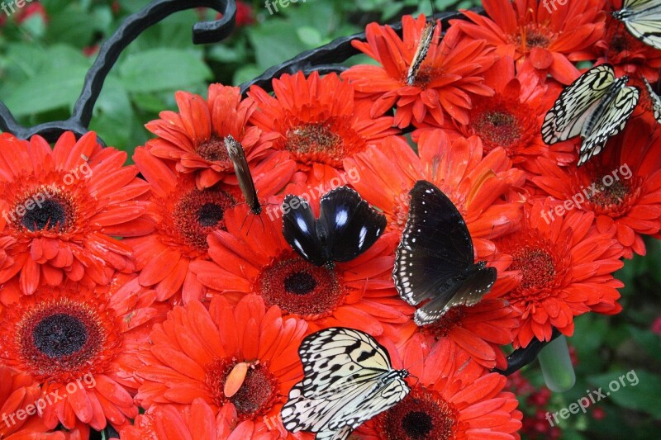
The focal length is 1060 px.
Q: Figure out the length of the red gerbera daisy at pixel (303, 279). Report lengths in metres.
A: 0.108 metres
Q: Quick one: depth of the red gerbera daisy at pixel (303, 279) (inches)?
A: 21.8 inches
